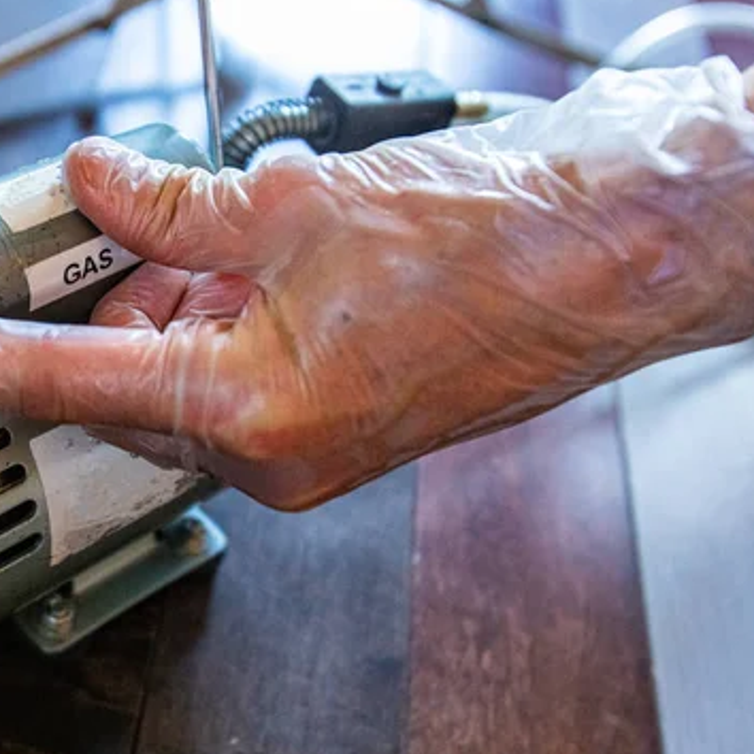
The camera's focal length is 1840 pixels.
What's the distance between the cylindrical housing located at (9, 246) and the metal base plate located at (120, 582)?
16 cm
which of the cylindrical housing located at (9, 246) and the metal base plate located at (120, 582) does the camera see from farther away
the metal base plate
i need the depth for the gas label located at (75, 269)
50 cm
